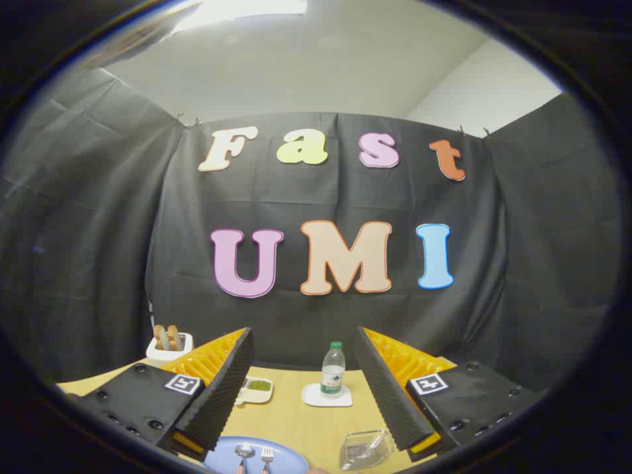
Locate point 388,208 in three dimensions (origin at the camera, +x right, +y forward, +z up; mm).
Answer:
(291, 824, 133)

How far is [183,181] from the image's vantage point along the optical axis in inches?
34.62

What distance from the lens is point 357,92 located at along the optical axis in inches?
62.61

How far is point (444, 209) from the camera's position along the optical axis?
0.81 metres

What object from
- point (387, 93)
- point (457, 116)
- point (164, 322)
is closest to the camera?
point (164, 322)

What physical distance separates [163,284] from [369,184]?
103.0 cm

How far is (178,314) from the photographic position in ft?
2.40

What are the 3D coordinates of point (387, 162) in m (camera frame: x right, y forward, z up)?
(0.321, 0.882, 0.384)

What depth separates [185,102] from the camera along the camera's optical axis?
53.93 inches

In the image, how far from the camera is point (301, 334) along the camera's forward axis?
0.72 metres

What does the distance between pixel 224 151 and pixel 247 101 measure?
46.59 inches

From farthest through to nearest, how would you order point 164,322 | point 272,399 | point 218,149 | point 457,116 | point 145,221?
point 457,116 → point 218,149 → point 145,221 → point 164,322 → point 272,399

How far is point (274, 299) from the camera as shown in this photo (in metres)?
0.75

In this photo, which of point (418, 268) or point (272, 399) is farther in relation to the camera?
point (418, 268)

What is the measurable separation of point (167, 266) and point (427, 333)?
44.63 inches

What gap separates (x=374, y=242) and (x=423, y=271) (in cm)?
23.7

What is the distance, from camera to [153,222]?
2.766 ft

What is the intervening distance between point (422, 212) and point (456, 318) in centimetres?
52.0

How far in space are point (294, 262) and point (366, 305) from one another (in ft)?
1.06

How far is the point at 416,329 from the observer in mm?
701

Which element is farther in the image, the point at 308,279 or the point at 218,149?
the point at 218,149

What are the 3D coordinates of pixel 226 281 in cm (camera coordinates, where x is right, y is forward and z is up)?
(-34.7, 76.6, -19.4)

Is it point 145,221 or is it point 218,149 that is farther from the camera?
point 218,149
